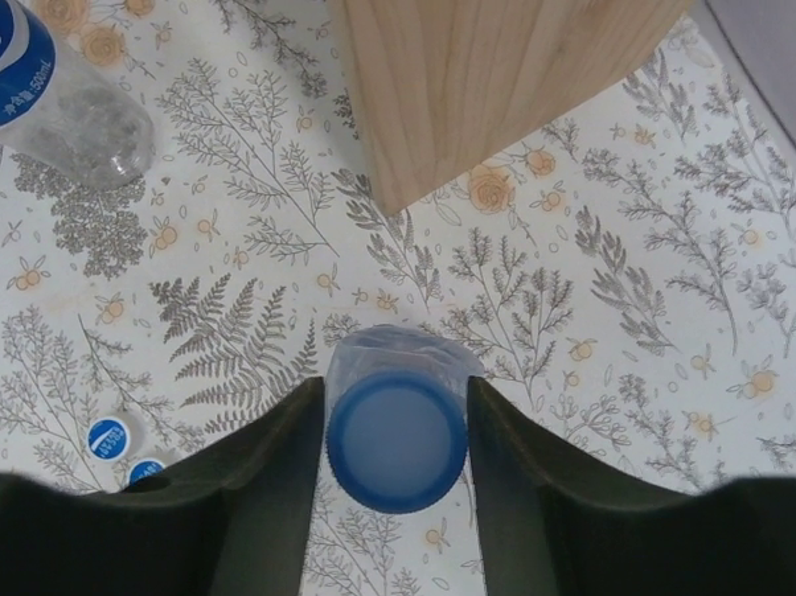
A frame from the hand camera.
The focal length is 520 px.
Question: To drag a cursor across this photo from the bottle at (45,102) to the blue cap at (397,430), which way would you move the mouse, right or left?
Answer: Right

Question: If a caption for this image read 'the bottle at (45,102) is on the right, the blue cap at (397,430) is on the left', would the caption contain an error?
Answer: Yes

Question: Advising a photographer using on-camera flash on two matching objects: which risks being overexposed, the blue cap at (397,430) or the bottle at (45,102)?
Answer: The blue cap

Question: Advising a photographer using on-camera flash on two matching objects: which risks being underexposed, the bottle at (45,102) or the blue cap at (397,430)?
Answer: The bottle

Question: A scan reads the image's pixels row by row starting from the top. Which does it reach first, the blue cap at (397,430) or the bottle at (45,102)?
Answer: The bottle

